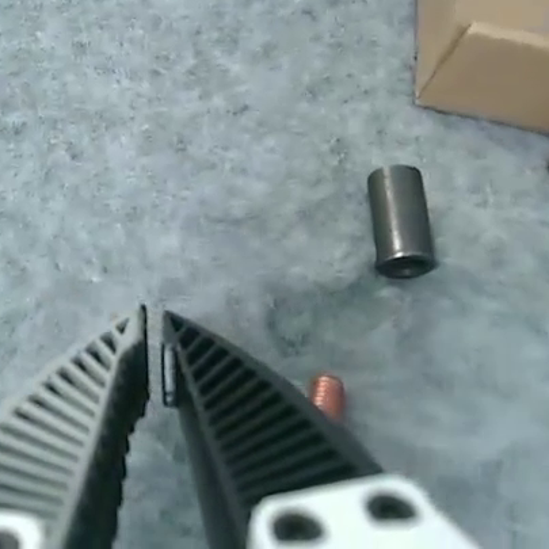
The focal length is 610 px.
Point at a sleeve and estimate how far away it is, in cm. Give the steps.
Position in the image: (401, 222)
Edges: (389, 165), (408, 277)
Span in pixels = √((408 − 389)² + (277 − 165)²) = 114 px
Actual span ≈ 3.4 cm
Depth = focal length × actual span ÷ span in pixels = 610 × 3.4 ÷ 114 = 18.2 cm
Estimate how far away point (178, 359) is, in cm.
11.2
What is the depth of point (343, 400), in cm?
15.7
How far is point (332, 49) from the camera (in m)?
0.210
